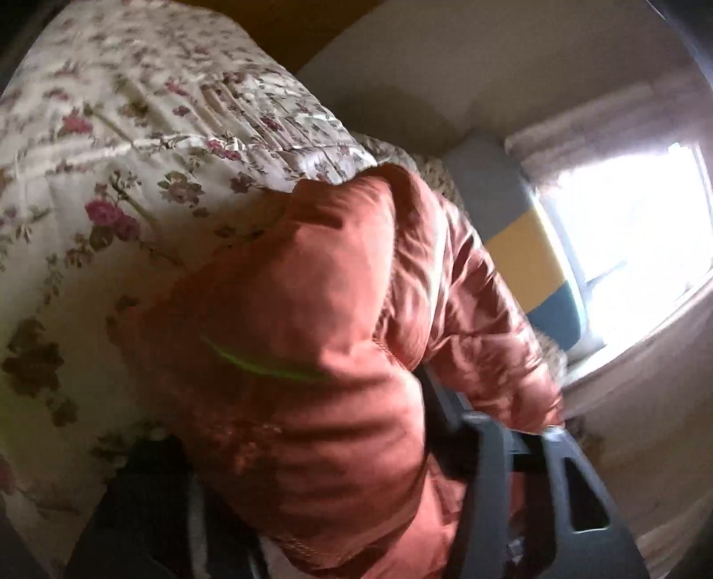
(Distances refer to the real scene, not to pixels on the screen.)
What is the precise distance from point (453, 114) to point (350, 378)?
4.663 ft

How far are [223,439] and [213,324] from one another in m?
0.033

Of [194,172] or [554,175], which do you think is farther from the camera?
[554,175]

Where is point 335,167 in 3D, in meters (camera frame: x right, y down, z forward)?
(-0.023, -0.149, 0.288)

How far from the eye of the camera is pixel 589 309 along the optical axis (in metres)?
1.225

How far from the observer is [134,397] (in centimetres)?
6.8

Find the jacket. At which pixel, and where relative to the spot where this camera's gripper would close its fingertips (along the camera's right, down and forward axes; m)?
(320, 339), offset (-0.009, -0.024, -0.059)

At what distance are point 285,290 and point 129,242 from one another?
87 mm

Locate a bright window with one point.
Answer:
(633, 214)

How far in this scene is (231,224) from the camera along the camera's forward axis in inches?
5.55

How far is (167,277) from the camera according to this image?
0.330 ft

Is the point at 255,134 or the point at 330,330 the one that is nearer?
the point at 330,330

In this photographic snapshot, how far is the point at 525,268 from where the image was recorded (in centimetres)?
98.1

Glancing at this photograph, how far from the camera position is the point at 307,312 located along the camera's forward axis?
0.238 ft

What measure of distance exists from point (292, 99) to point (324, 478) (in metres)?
0.420

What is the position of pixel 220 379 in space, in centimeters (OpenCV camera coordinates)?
(-3.8, 2.3, 6.8)

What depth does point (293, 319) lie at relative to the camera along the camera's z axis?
0.071 m

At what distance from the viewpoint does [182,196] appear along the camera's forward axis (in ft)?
0.402

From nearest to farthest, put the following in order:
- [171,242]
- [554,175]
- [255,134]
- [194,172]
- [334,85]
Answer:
[171,242] < [194,172] < [255,134] < [554,175] < [334,85]

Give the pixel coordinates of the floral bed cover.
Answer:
[111,134]
